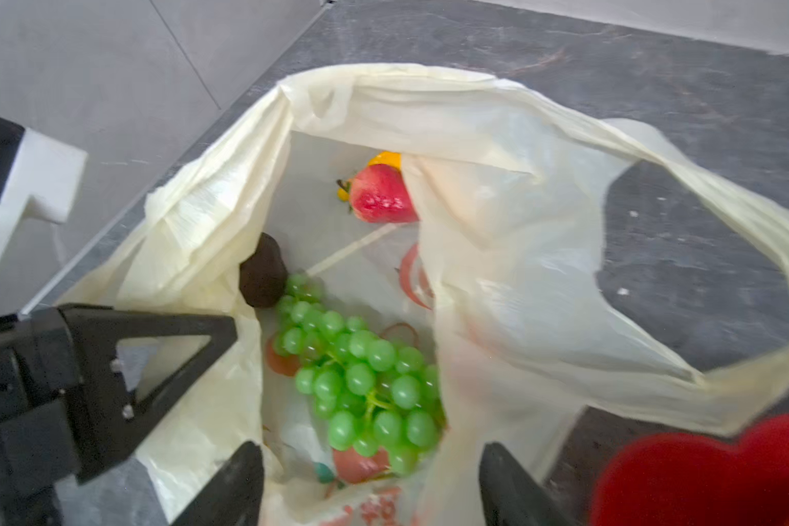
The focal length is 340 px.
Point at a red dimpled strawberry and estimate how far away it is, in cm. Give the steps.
Position in the image: (382, 195)
Edge pixels: (366, 167), (388, 222)
Span in pixels = sqrt((388 - 366)**2 + (222 - 167)**2) = 59 px
Real span ~ 4.8 cm
Distance = focal length * real span / span in pixels = 340 * 4.8 / 59 = 27.7 cm
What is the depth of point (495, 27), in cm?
43.0
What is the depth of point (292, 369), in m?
0.271
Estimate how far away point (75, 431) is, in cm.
13.2
